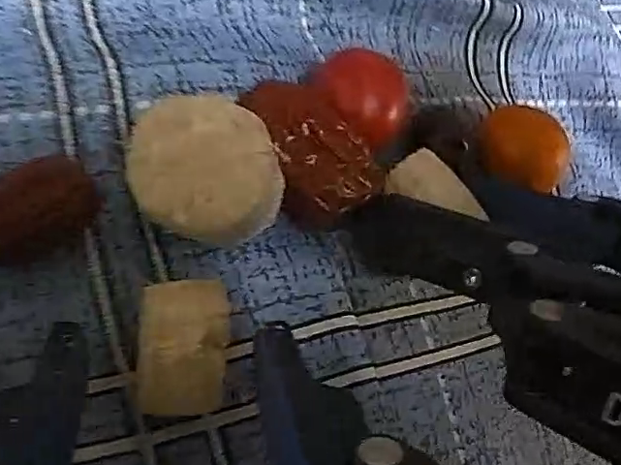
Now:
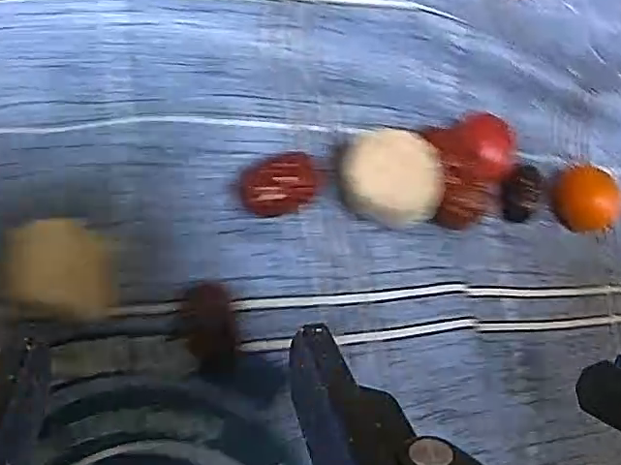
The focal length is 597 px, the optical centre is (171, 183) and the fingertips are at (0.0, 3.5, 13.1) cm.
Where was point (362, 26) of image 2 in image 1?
out of view
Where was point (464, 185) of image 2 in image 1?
[333, 164]
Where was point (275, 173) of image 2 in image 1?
[18, 192]
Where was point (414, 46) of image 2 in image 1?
out of view
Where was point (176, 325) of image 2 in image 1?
out of view
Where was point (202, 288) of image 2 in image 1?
out of view
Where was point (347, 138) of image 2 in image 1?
[134, 118]
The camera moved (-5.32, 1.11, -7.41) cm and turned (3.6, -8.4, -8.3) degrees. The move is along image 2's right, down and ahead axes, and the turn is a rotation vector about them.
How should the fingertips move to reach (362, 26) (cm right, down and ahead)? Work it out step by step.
Same point in image 1: out of view, so can't triangulate
Depth ≈ 25.0 cm
Right of the camera ≈ 8.5 cm
Down from the camera ≈ -7.0 cm
Offset = (right, down, depth) - fingertips = (8.5, -7.0, 25.0) - (0.0, 3.5, 13.1) = (8.5, -10.5, 11.9) cm
Is that point where the fingertips would close? no
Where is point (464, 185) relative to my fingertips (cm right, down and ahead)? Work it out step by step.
Same point in image 1: (333, 164)
Lens distortion: significant, but it mostly cancels in the depth
Corrected for the turn = (333, 164) rotated by (-3.6, 8.4, 8.3) degrees = (430, 233)
Disparity in y = 233 - 185 = 48 px
Pixels from centre = 233 - 183 = 50 px
Depth = (focal length · move down - pixels from centre · move ahead) / disparity = (597 · 1.11 - 50 · (-7.41)) / 48 = (662.67 - (-370.5)) / 48 = 1033.17 / 48 = 21.5 cm
Right of the camera ≈ 11.5 cm
Down from the camera ≈ 0.1 cm
Offset = (right, down, depth) - fingertips = (11.5, 0.1, 21.5) - (0.0, 3.5, 13.1) = (11.5, -3.4, 8.4) cm
Is that point where the fingertips would close? no
